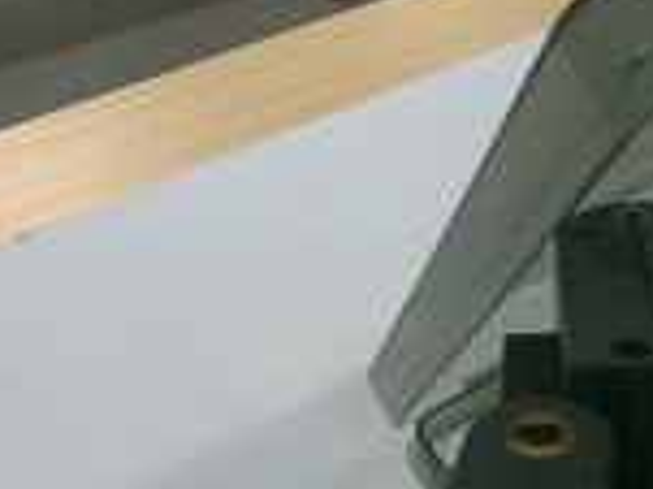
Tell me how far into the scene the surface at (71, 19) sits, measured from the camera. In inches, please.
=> 74.5
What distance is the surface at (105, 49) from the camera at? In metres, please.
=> 1.793
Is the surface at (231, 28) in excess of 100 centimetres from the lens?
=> Yes.
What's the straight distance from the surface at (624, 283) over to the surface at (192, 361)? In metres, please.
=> 0.190
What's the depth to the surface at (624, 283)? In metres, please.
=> 0.087
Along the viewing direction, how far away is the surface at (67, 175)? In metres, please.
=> 0.373
